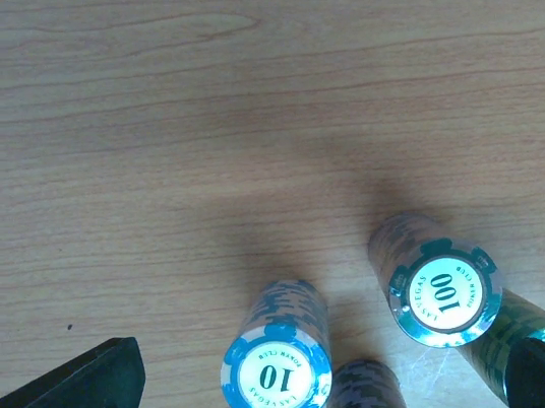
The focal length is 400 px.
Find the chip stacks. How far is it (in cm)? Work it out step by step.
Position in the image: (277, 376)
Endpoints: (225, 355), (329, 355)
Apparent size = 329 - 225 = 104 px
Actual size ≈ 3.7 cm
Distance = focal length · actual size / apparent size = 400 · 3.7 / 104 = 14.2 cm
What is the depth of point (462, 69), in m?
0.196
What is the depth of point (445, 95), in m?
0.197
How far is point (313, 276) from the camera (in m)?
0.207
